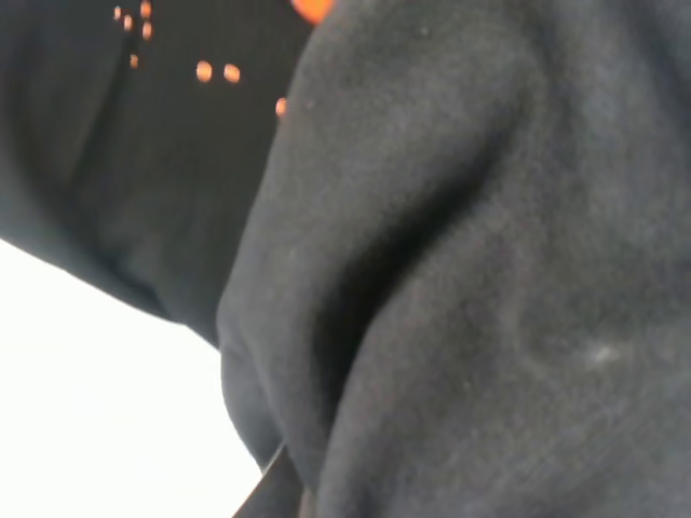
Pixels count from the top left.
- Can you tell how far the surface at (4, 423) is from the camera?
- 0.281 m
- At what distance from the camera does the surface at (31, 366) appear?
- 0.274 m
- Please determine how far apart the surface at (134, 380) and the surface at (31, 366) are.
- 0.044 m
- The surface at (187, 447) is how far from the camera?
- 0.272 m
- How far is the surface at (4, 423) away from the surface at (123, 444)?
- 0.053 m
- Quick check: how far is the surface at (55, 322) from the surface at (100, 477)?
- 0.068 m
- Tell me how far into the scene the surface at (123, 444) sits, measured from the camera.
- 0.276 m
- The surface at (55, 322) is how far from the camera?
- 0.269 m
